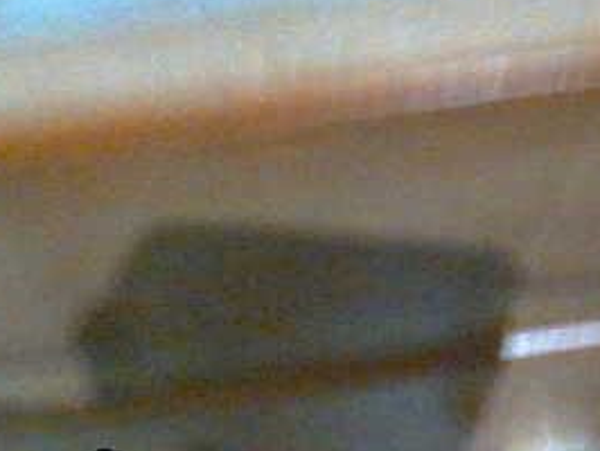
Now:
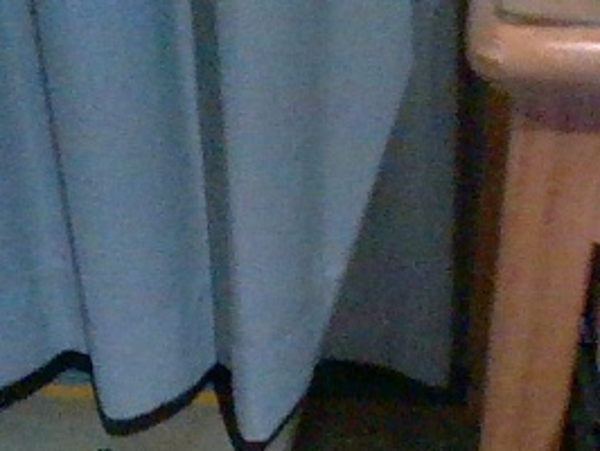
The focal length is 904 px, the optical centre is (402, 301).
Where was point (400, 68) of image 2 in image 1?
out of view
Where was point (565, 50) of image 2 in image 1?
out of view
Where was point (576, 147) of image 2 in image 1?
out of view
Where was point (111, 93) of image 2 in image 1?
out of view
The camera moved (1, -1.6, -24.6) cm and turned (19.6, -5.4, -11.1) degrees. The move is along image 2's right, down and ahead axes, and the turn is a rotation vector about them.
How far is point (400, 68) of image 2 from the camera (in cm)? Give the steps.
In image 1: out of view, so can't triangulate
Estimated depth ≈ 69.7 cm
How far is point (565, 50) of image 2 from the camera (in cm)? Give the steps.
In image 1: out of view, so can't triangulate
Estimated depth ≈ 31.0 cm
